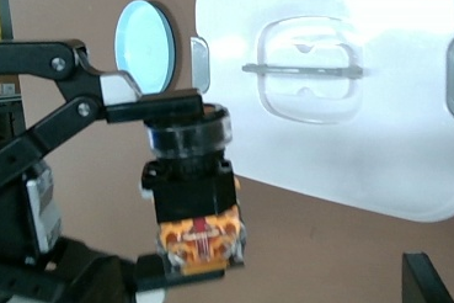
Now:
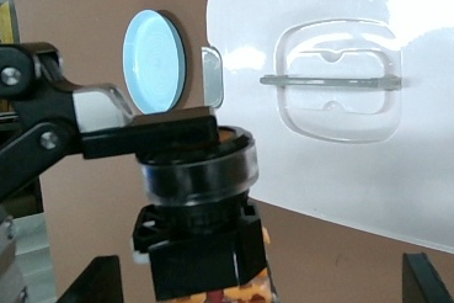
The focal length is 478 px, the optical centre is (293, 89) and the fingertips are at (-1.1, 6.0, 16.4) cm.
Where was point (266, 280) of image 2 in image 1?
[236, 213]
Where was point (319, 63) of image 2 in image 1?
[294, 54]
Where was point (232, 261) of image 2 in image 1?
[212, 197]
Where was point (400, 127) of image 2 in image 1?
[361, 111]
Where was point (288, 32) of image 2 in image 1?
[268, 26]
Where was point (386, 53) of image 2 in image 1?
[351, 47]
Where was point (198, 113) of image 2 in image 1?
[188, 93]
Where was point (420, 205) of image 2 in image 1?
[373, 177]
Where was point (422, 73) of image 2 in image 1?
[380, 64]
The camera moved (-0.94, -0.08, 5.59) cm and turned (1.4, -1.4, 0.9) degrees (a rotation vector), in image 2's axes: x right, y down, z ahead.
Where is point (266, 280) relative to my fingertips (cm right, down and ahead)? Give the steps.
In image 1: (236, 213)
Lens distortion: small
With the camera's turn undone = (236, 213) rotated by (-1.4, 1.4, -0.9) degrees = (250, 226)
Disparity in y = 226 - 280 = -54 px
Pixels from centre = 226 - 89 = 137 px
Depth = (focal length · move down - pixels from centre · move ahead) / disparity = (478 · (-0.08) - 137 · 5.59) / (-54) = (-38.24 - 765.83) / (-54) = -804.07 / (-54) = 14.9 cm
Right of the camera = (x - centre x) · depth / focal length = (266 - 293) · 14.9 / 478 = -0.8 cm
Down from the camera = (y - centre y) · depth / focal length = (280 - 89) · 14.9 / 478 = 6.0 cm
From the fingertips = (right, down, depth) - fingertips = (-0.8, 6.0, 14.9) - (-1.1, 6.0, 16.4) = (0.3, 0.0, -1.5) cm
Between the fingers? yes
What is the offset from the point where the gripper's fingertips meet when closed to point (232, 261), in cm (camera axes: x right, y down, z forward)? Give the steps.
In image 1: (212, 197)
Lens distortion: small
With the camera's turn undone = (212, 197) rotated by (-1.4, 1.4, -0.9) degrees = (225, 210)
Disparity in y = 210 - 261 = -51 px
Pixels from centre = 210 - 89 = 121 px
Depth = (focal length · move down - pixels from centre · move ahead) / disparity = (478 · (-0.08) - 121 · 5.59) / (-51) = (-38.24 - 676.39) / (-51) = -714.63 / (-51) = 14.0 cm
Right of the camera = (x - centre x) · depth / focal length = (232 - 293) · 14.0 / 478 = -1.8 cm
Down from the camera = (y - centre y) · depth / focal length = (261 - 89) · 14.0 / 478 = 5.0 cm
From the fingertips = (right, down, depth) - fingertips = (-1.8, 5.0, 14.0) - (-1.1, 6.0, 16.4) = (-0.7, -1.0, -2.4) cm
Between the fingers? maybe
